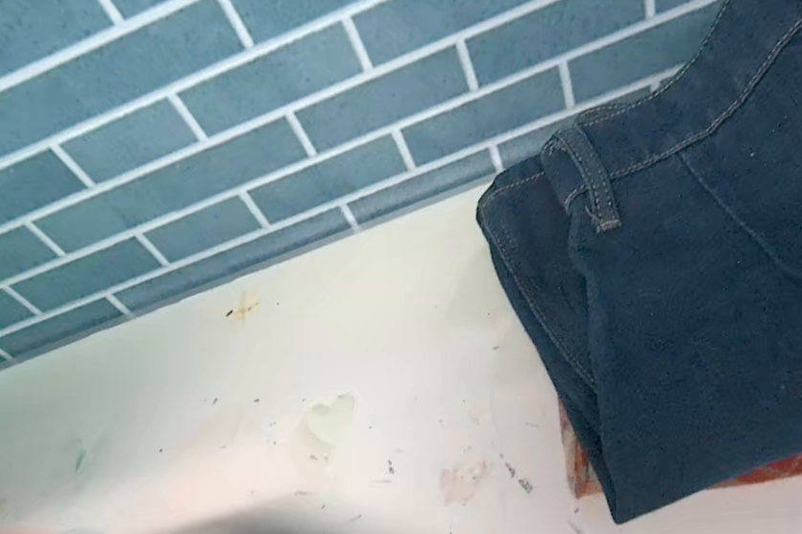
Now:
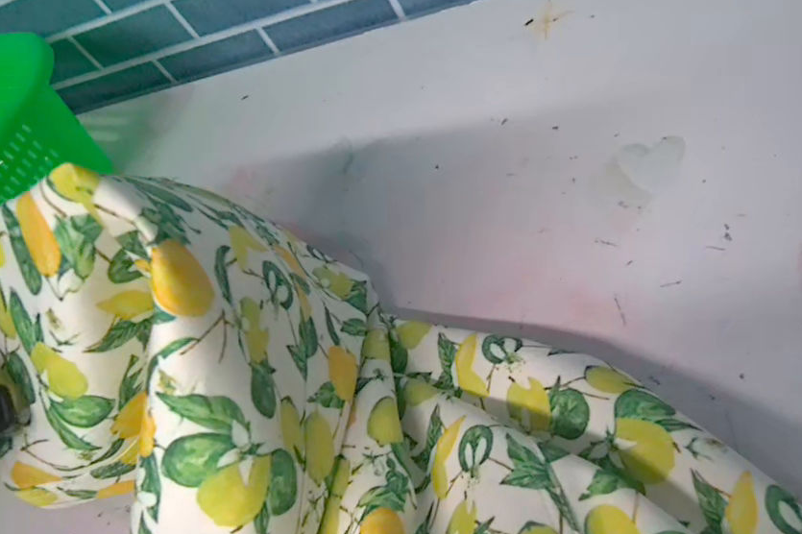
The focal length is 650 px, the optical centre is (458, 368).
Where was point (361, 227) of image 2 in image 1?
[96, 520]
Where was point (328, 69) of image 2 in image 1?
[57, 373]
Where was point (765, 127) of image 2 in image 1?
[407, 377]
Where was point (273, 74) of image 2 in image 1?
[2, 385]
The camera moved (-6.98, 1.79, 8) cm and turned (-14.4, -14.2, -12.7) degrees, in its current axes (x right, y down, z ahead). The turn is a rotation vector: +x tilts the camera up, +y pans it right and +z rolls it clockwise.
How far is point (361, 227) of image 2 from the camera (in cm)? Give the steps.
In image 1: (96, 520)
Lens distortion: small, but non-square pixels can throw off triangulation
Depth by eye ≈ 39.9 cm
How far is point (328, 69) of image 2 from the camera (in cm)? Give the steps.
In image 1: (57, 373)
Lens distortion: small, but non-square pixels can throw off triangulation
Depth by eye ≈ 48.0 cm
